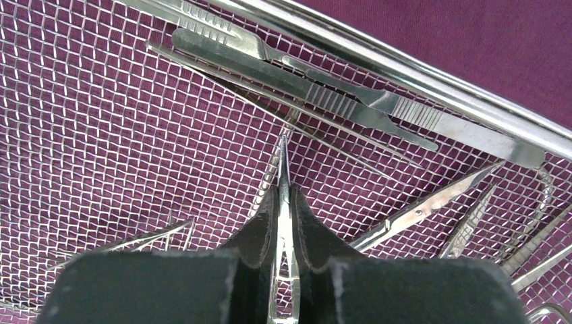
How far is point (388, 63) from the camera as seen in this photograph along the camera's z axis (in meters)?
0.124

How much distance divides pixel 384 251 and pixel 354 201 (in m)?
0.041

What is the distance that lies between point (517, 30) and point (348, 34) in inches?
2.88

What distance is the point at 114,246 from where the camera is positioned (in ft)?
0.554

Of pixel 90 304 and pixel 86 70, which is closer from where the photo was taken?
pixel 90 304

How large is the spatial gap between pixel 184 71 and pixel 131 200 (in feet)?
0.250

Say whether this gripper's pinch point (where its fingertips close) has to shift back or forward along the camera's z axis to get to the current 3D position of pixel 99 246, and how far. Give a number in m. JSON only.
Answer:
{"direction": "forward", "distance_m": 0.020}

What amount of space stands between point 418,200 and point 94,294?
15.3cm

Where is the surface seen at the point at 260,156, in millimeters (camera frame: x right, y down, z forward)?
(-14, -3, 145)

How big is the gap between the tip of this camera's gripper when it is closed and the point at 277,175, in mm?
11

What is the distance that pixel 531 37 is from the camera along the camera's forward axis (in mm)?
124

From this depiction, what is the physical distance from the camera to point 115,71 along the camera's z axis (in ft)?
0.420

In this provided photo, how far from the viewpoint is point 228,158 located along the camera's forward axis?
14.6 centimetres

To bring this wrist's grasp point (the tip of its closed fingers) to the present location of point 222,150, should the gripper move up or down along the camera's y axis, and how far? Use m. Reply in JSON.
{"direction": "up", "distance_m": 0.022}

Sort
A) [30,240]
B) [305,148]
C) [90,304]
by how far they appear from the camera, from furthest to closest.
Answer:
[30,240] → [305,148] → [90,304]

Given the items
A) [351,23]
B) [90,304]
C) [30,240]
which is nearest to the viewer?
[90,304]

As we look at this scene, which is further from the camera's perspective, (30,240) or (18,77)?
(30,240)

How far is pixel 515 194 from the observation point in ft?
0.512

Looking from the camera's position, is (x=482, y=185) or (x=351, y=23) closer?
(x=351, y=23)

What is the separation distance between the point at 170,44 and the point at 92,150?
0.226ft

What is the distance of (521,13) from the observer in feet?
0.394

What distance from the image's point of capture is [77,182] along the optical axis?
0.494 feet

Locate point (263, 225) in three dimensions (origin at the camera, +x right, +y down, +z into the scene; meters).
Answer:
(-0.008, 0.021, 0.094)

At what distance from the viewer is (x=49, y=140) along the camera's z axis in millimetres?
141

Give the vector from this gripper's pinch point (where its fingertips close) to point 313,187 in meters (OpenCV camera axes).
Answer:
(0.015, -0.003, 0.004)

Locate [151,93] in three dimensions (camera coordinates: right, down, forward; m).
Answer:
(-0.062, -0.031, 0.131)

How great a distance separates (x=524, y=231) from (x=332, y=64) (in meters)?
0.150
